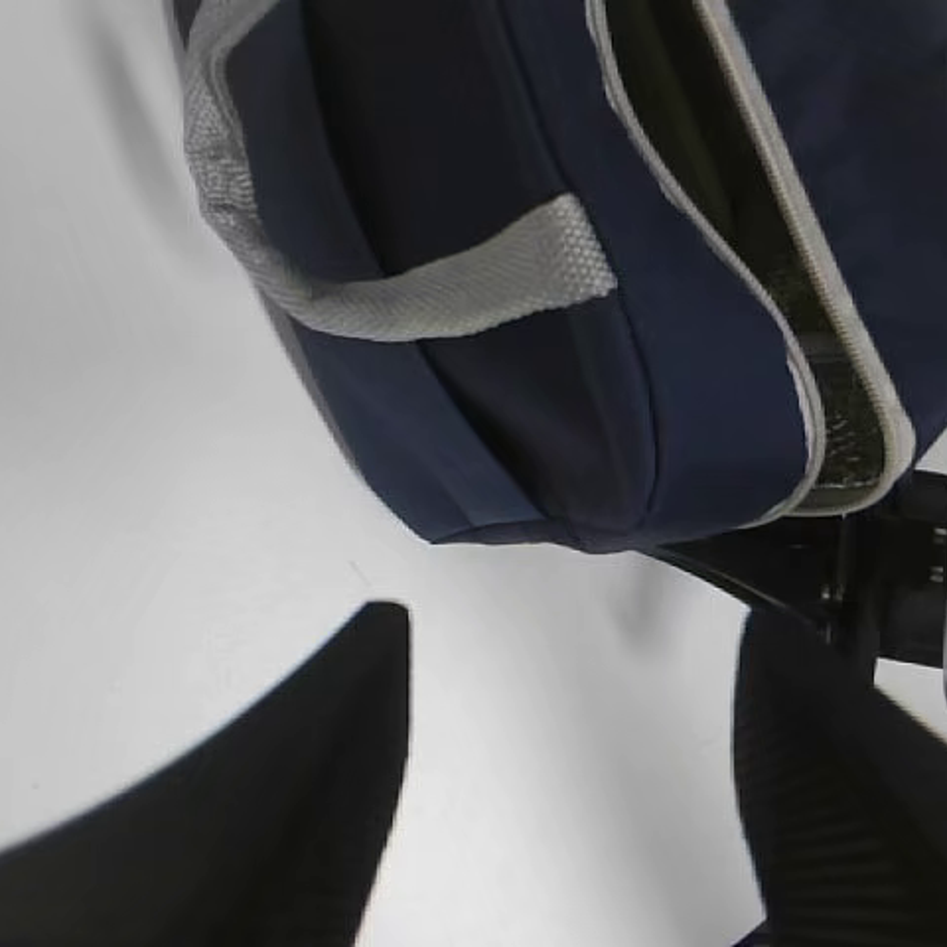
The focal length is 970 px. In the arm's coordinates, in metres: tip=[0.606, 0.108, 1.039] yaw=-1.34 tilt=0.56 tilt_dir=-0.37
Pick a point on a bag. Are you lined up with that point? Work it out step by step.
Bag: pixel (636, 275)
Going straight down, the gripper lands at: (338, 578)
Offset right in the picture ≈ 0.024 m
Offset up in the picture ≈ 0.066 m
Picture right, in the arm's axes = (cos(yaw), sin(yaw)) = (cos(-1.34), sin(-1.34)) = (0.229, -0.973)
Picture up, in the arm's axes = (-sin(yaw), cos(yaw)) = (0.973, 0.229)
Move = offset right * picture right + offset up * picture up = 0.024 * (0.229, -0.973) + 0.066 * (0.973, 0.229) = (0.070, -0.008) m
New position = tip + move = (0.606, 0.108) + (0.070, -0.008) = (0.676, 0.100) m
Distance to move = sqrt(0.070^2 + (-0.008)^2) = 0.070 m
Lined up (within 0.02 m)? 0.070 >= 0.02, so no
